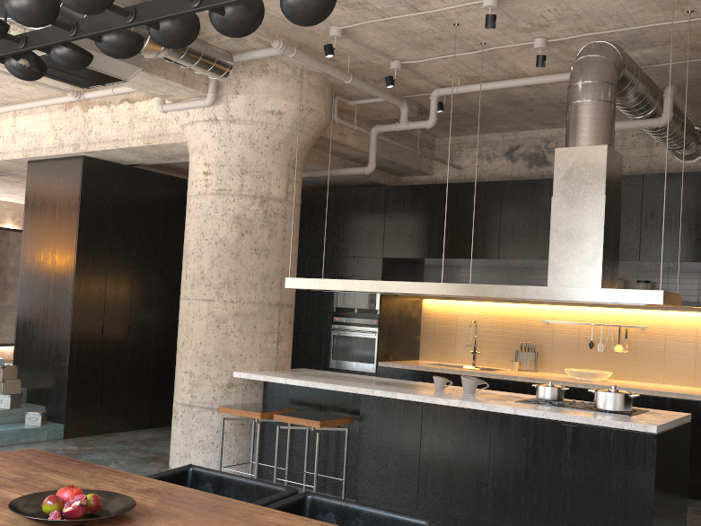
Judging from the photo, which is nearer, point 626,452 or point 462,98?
point 626,452

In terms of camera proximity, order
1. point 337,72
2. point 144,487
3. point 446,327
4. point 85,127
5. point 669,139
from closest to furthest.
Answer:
1. point 144,487
2. point 337,72
3. point 669,139
4. point 85,127
5. point 446,327

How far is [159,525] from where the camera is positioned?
2.77m

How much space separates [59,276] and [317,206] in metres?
3.18

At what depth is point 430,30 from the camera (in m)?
6.35

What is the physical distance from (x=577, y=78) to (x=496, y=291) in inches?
63.6

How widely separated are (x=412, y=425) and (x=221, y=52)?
125 inches

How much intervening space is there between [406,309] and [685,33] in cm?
474

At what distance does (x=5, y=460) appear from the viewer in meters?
3.65

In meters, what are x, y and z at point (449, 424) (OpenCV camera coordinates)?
(0.70, 1.15, 5.68)

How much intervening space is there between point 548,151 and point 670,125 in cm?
223

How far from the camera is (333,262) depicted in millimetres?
9748

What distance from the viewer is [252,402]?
7.04 m

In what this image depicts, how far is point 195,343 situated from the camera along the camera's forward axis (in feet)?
23.3

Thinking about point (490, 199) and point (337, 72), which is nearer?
point (337, 72)

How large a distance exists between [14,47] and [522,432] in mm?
3886

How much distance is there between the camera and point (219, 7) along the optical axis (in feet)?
8.74

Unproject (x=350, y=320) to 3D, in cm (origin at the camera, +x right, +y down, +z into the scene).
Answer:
(0, 70, 954)

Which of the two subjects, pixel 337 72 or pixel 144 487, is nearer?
pixel 144 487

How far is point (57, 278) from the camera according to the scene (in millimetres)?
8564

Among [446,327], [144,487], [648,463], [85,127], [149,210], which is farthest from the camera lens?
[446,327]

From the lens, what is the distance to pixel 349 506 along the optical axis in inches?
132

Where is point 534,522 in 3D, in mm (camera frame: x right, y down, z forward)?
(1221, 1725, 5272)
